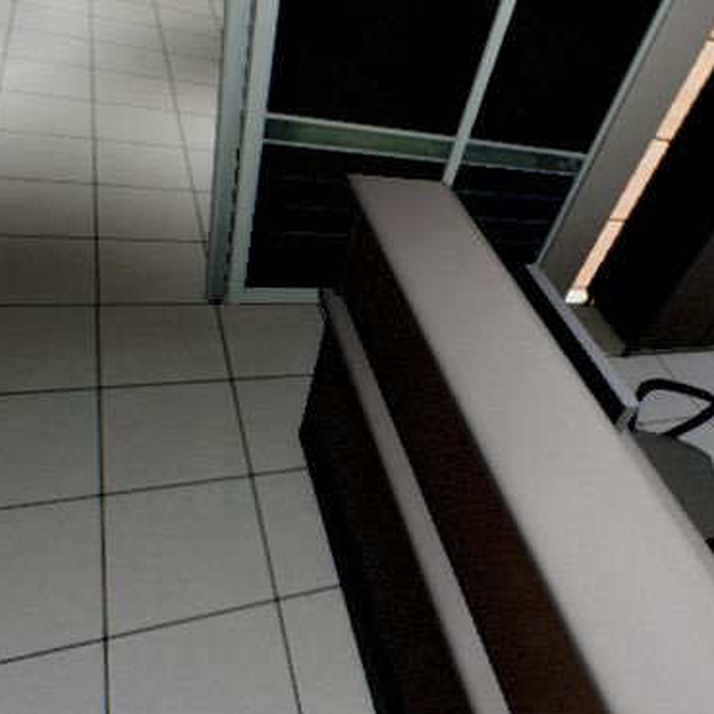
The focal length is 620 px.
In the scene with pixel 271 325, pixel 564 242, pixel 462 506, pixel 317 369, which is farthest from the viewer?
pixel 564 242

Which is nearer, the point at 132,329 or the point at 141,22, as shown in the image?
the point at 132,329

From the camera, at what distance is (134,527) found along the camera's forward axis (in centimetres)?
220

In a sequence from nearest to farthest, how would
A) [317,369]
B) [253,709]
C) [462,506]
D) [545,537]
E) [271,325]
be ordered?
1. [545,537]
2. [462,506]
3. [253,709]
4. [317,369]
5. [271,325]

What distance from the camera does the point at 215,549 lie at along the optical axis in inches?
86.5

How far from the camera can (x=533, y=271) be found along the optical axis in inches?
64.6

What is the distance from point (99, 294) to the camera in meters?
2.98

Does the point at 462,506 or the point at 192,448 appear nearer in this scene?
the point at 462,506

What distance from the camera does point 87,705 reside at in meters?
1.81

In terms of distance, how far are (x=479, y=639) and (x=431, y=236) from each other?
994 millimetres

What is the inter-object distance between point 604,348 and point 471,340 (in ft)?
8.14

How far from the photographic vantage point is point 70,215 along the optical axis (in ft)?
11.0

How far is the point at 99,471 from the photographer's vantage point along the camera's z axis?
2332 mm

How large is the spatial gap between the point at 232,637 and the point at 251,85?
6.33 feet

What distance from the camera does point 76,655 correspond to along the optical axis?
190 cm

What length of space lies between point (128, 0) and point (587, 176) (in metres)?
4.59

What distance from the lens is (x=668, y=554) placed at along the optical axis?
1041mm

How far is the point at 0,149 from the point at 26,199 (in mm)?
495

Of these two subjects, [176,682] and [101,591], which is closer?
[176,682]

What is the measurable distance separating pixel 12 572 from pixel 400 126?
2153 millimetres

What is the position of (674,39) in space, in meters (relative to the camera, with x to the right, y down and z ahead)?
(1.45, -1.44, 2.62)

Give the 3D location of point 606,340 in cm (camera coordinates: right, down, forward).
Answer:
(153, -10, 358)

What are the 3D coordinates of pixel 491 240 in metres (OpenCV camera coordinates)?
(0.74, -0.63, 3.28)
